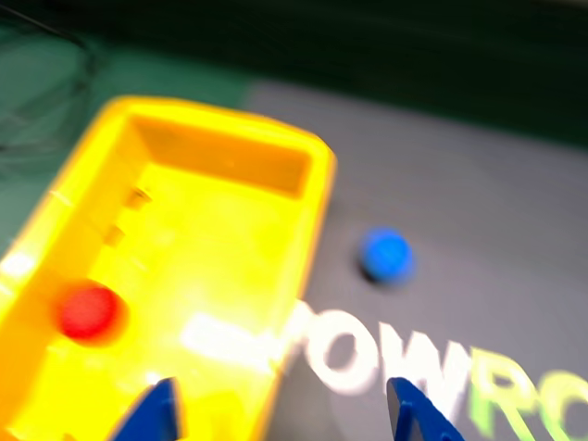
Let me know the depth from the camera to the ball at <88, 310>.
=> about 18.3 cm
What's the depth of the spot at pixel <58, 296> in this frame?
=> about 18.5 cm
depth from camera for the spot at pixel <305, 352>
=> about 19.1 cm
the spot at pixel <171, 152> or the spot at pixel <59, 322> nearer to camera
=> the spot at pixel <59, 322>
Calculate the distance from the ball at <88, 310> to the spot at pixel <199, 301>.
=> about 6.1 cm
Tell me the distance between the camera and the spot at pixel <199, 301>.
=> about 20.0 cm
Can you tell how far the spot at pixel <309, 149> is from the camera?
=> about 19.3 cm
